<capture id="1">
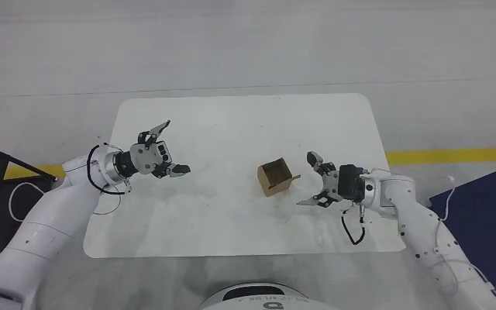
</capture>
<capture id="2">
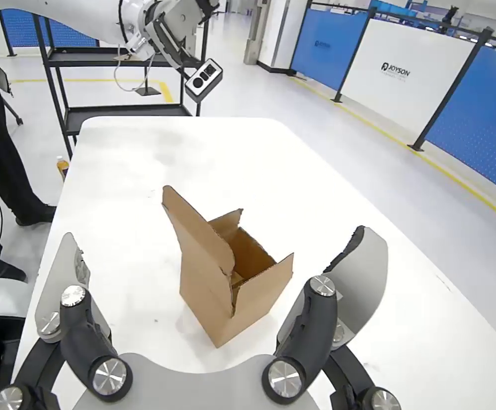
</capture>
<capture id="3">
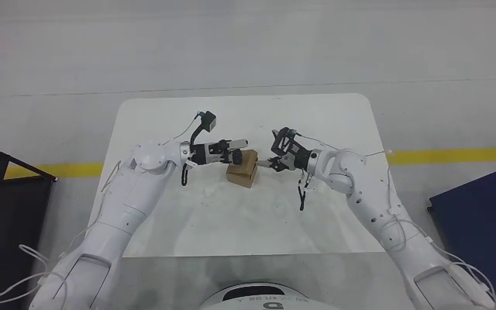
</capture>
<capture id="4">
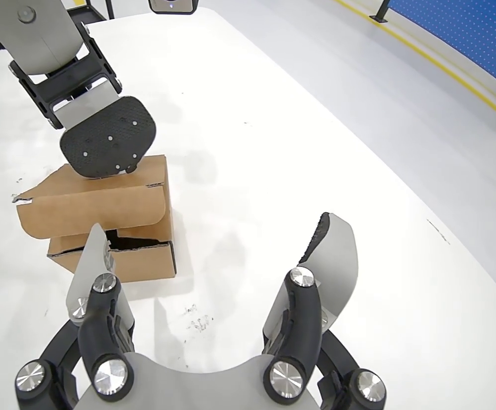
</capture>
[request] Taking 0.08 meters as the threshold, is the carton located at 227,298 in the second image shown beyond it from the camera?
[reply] yep
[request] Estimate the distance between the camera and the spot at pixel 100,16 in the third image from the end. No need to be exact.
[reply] I'd say 0.4 meters.
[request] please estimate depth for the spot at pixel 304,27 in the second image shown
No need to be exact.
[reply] The camera is 4.0 meters from the spot at pixel 304,27 in the second image shown.
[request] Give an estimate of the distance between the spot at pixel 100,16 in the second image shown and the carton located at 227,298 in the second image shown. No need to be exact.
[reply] I'd say 0.5 meters.
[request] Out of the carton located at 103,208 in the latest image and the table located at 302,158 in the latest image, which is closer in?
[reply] That's the carton.
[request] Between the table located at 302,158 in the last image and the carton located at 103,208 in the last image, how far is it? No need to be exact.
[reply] That's roughly 0.3 meters.
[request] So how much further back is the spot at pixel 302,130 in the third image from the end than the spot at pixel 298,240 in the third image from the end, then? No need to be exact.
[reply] Approximately 2.3 meters.
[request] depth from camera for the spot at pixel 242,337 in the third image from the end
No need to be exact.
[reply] The camera is 0.3 meters from the spot at pixel 242,337 in the third image from the end.
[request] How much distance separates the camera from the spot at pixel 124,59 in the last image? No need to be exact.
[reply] 0.4 meters, roughly.
